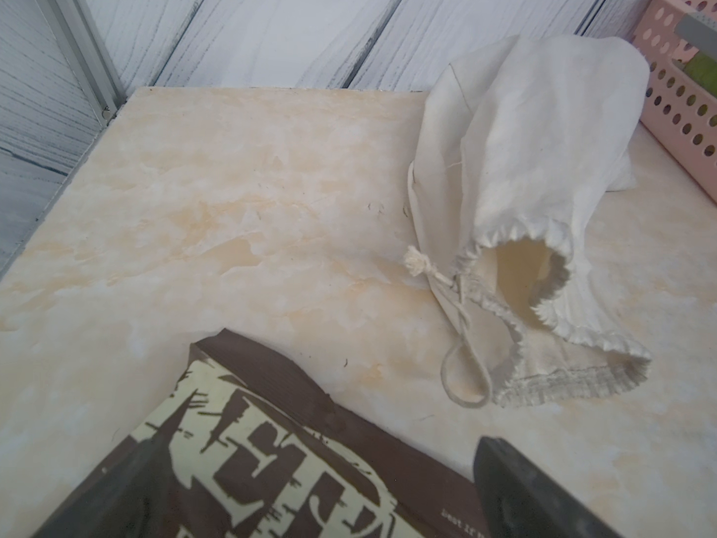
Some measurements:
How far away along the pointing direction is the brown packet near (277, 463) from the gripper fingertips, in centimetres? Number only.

1.4

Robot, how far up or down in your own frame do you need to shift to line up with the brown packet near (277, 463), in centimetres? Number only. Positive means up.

-2.8

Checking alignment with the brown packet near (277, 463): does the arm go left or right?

left

